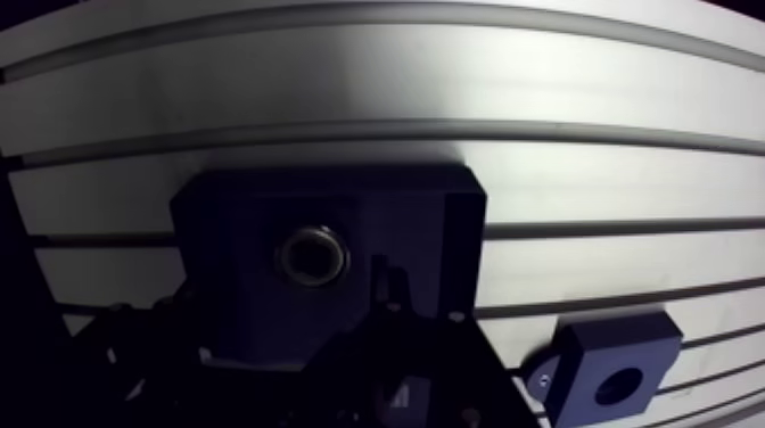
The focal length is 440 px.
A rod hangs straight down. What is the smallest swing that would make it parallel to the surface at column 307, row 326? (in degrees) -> 88
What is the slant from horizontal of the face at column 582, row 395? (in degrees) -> 0
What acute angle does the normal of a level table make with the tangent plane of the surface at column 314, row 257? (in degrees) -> 78
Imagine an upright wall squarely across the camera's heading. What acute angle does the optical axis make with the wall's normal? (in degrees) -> 64
